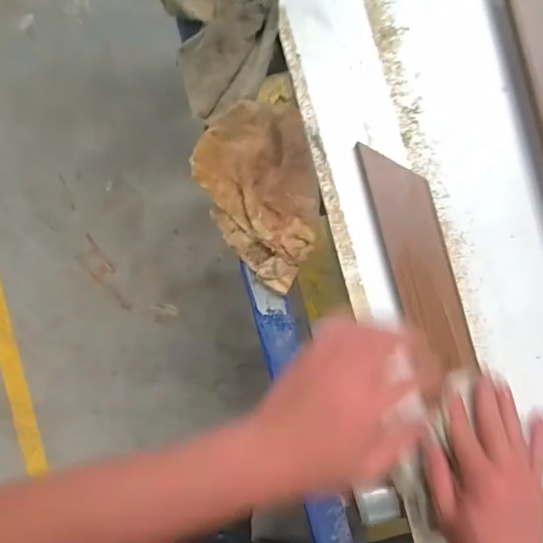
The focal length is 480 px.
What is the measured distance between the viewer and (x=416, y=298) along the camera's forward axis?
1.510ft

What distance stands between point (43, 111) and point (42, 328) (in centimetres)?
60.0

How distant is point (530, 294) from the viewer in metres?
0.473

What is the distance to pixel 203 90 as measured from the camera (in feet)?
1.619

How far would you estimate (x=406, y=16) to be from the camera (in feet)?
1.583

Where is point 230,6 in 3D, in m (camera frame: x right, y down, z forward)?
(-0.041, -0.260, 0.468)

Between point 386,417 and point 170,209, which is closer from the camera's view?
point 386,417

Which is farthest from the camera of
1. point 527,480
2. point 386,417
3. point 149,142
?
point 149,142

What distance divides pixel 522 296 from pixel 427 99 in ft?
0.717

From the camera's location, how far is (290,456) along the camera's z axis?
1.029 ft

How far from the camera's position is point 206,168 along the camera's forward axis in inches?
19.58

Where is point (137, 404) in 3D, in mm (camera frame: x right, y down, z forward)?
(-349, 346, 1236)

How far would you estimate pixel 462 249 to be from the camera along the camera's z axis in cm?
47.5

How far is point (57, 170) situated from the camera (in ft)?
4.097

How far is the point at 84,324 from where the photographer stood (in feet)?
4.045

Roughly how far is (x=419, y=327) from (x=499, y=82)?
262 mm

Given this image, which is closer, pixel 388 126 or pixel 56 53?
pixel 388 126

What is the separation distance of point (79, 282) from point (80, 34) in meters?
0.688

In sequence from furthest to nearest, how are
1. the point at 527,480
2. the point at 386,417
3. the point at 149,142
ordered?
the point at 149,142, the point at 527,480, the point at 386,417

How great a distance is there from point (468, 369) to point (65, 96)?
130.7 cm

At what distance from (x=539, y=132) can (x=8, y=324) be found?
1.249 m

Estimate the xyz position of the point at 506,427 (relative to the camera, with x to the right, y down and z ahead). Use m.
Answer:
(0.213, 0.141, 0.431)

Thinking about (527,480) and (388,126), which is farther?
(388,126)
